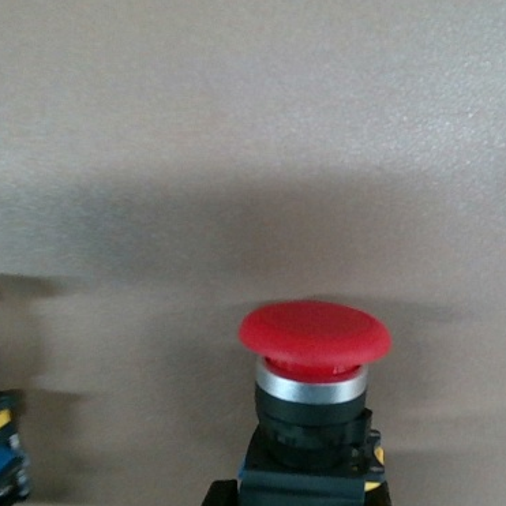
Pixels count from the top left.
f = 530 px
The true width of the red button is 0.04 m.
